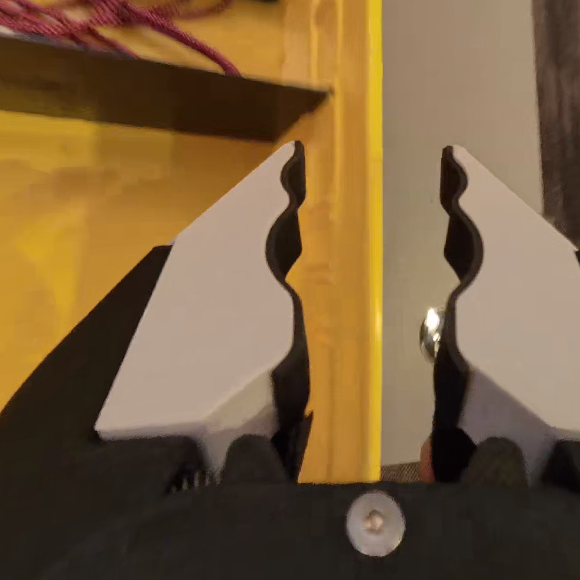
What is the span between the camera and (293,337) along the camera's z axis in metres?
0.078

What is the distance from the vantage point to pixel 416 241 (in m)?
0.266

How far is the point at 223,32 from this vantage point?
0.237 metres

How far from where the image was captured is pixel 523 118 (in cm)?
28.2

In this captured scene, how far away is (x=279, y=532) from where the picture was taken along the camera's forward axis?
0.182ft

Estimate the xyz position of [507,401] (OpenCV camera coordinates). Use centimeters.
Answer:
(3.1, 1.5, 6.6)

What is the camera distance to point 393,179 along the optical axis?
262 mm

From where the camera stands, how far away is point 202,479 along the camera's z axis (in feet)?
0.246

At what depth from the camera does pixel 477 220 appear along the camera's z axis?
9.4 cm

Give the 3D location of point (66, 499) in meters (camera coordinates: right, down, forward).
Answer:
(-0.024, 0.023, 0.066)

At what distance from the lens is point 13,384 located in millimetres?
223

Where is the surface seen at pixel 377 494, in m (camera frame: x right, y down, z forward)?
(0.010, 0.022, 0.057)
